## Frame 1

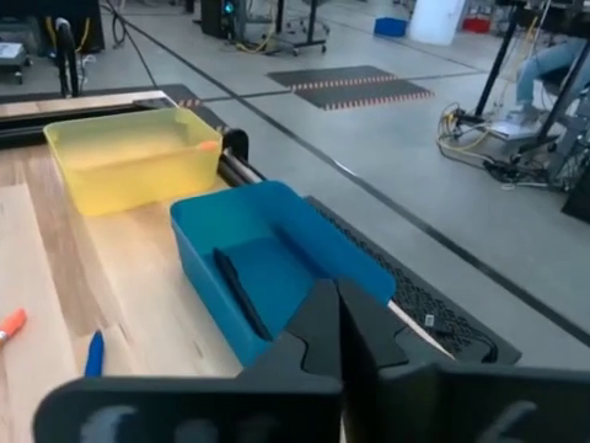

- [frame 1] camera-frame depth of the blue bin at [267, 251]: 0.43 m
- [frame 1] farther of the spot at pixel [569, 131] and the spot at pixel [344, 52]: The spot at pixel [344, 52]
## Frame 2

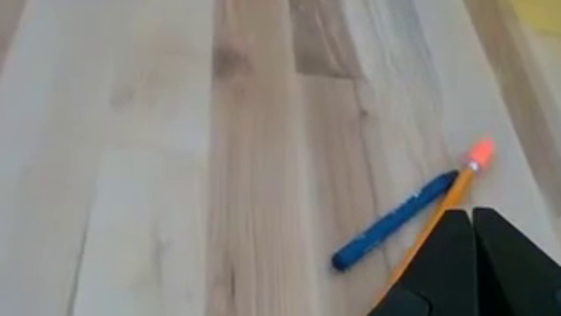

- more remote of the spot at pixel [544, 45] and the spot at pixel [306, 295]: The spot at pixel [544, 45]
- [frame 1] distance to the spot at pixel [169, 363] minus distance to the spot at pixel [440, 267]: -1.44 m
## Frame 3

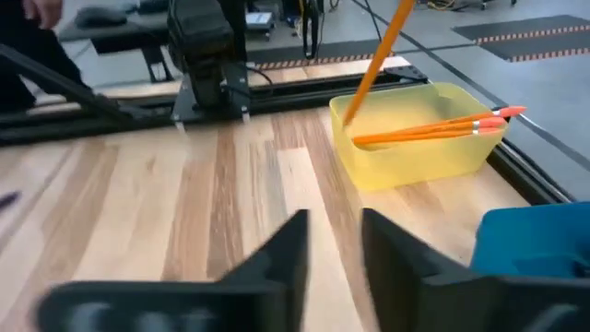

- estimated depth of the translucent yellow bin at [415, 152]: 0.33 m
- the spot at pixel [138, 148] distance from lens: 0.45 m
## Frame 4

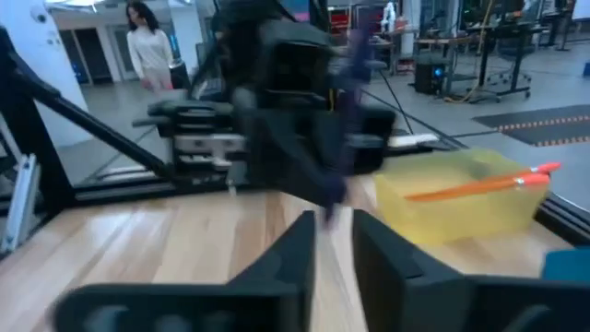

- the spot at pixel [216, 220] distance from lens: 0.46 m
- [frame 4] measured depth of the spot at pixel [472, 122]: 3.31 m
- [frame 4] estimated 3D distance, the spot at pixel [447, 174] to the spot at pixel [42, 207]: 0.69 m
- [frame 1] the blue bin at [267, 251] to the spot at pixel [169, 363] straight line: 0.16 m
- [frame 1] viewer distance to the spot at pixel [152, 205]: 0.47 m
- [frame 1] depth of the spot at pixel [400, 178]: 2.42 m
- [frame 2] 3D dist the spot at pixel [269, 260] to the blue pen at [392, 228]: 0.06 m
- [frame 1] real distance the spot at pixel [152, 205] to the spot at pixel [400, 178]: 2.12 m
